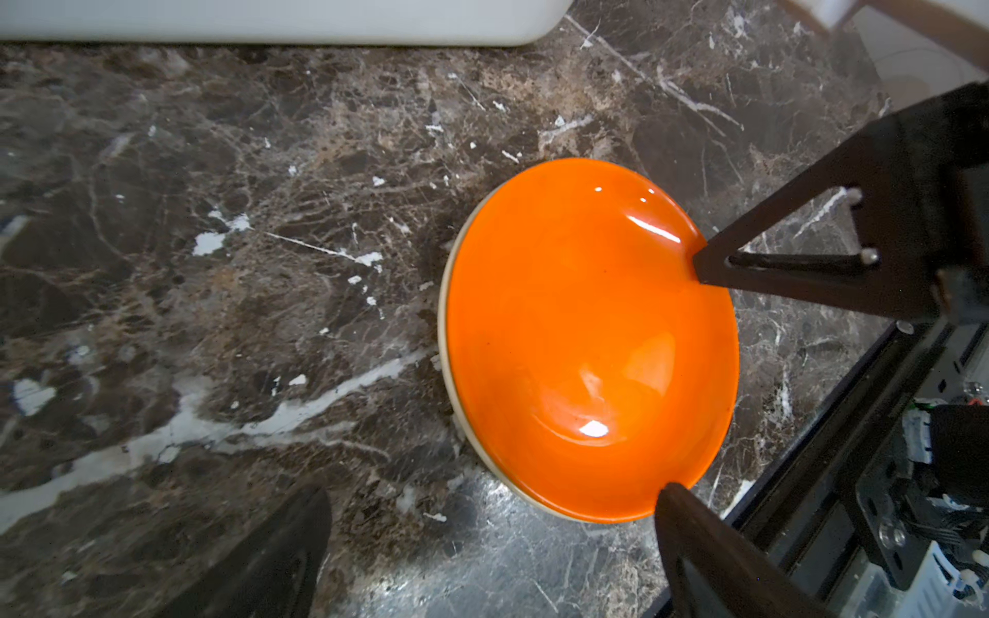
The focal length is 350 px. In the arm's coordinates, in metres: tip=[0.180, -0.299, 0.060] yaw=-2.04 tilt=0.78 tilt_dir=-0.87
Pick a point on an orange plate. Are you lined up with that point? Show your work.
Orange plate: pixel (583, 343)
Going straight down, the gripper lands at: (439, 472)
Gap right in the picture ~ 0.065 m
Gap up in the picture ~ 0.051 m
Picture right, in the arm's axes = (cos(yaw), sin(yaw)) = (cos(-2.04), sin(-2.04)) = (-0.452, -0.892)
Picture up, in the arm's axes = (-sin(yaw), cos(yaw)) = (0.892, -0.452)
Move = gap right * picture right + gap up * picture up = 0.065 * (-0.452, -0.892) + 0.051 * (0.892, -0.452) = (0.016, -0.081) m
Target = tip + move = (0.180, -0.299) + (0.016, -0.081) = (0.196, -0.380) m
Distance to move = sqrt(0.016**2 + (-0.081)**2) = 0.083 m
Lined up (within 0.02 m)? 0.083 >= 0.02, so no
